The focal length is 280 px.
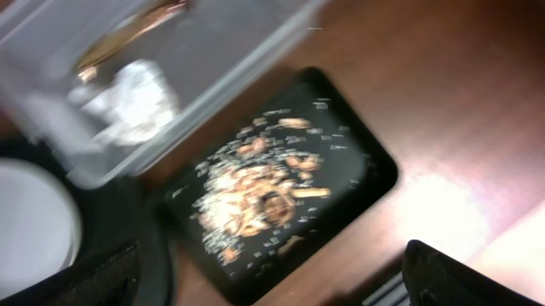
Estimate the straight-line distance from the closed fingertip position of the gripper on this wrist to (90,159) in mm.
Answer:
280

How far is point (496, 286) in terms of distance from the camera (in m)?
0.063

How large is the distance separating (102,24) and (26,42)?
0.283 ft

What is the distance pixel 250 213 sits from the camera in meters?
0.367

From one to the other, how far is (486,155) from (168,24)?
476 mm

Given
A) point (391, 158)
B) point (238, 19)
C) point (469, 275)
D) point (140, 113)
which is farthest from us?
point (238, 19)

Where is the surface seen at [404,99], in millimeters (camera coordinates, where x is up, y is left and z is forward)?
(74, -187, 381)

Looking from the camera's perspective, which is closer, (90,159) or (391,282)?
(90,159)

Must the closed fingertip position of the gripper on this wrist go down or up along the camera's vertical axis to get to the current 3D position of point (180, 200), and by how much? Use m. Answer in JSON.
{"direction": "down", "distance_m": 0.030}

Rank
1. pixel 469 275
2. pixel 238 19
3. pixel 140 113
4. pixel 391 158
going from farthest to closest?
pixel 238 19 → pixel 391 158 → pixel 140 113 → pixel 469 275

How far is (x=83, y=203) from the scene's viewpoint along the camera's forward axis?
365 mm

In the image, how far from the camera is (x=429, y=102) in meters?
0.382

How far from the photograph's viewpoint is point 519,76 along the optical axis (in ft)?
1.262

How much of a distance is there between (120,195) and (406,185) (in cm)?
38.9

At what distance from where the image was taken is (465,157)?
0.383 metres

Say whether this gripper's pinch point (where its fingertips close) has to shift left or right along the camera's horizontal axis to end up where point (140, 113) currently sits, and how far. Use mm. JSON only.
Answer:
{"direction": "left", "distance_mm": 137}

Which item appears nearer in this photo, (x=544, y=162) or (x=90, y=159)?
(x=90, y=159)

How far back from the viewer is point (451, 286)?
70mm

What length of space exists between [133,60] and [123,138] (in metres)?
0.113

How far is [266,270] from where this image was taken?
372mm

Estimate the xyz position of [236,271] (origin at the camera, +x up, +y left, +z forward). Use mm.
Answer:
(-162, 46, 373)

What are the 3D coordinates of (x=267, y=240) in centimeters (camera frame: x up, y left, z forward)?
(-11.9, 0.3, 37.3)

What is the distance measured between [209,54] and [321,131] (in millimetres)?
183

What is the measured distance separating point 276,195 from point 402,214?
6.99 inches

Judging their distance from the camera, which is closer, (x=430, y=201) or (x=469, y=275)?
(x=469, y=275)

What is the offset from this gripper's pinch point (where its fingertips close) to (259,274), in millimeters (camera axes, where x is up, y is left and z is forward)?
(-131, 14, 278)

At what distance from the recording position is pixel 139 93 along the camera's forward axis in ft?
0.984
